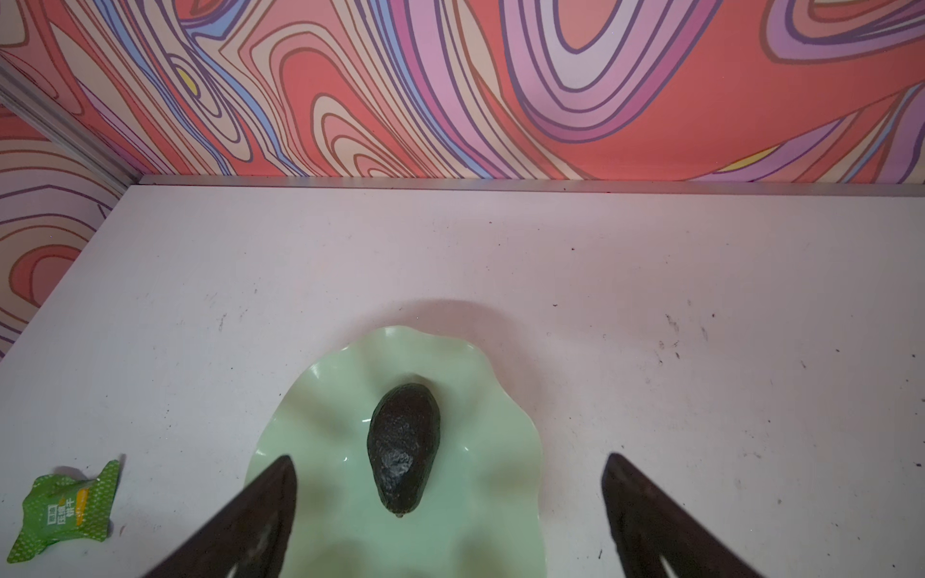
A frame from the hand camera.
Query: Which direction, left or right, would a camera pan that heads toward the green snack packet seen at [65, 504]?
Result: left
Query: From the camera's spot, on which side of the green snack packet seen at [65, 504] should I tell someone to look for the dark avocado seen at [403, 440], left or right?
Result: right
